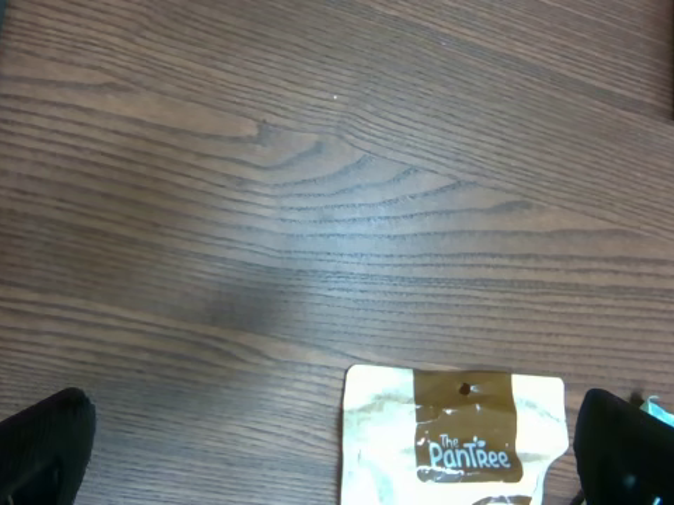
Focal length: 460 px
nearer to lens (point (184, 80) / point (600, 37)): Point (184, 80).
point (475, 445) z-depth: 28.0 cm.
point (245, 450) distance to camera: 26.8 cm.
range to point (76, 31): 24.5 cm.
